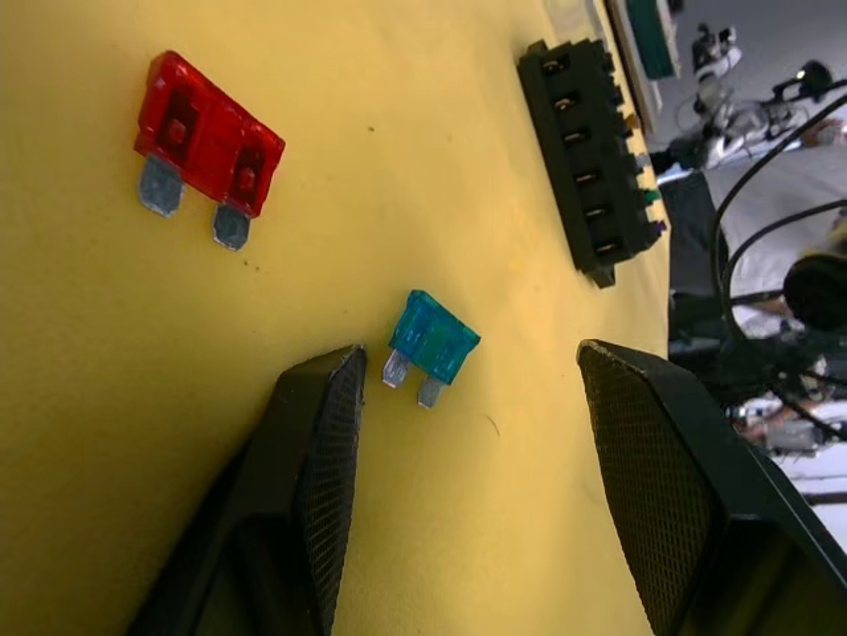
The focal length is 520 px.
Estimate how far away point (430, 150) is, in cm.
13.8
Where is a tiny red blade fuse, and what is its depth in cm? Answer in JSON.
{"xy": [199, 139], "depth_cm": 7.5}
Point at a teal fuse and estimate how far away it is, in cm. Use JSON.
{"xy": [430, 338], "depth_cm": 10.6}
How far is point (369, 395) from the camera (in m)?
0.099
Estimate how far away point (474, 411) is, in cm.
12.5
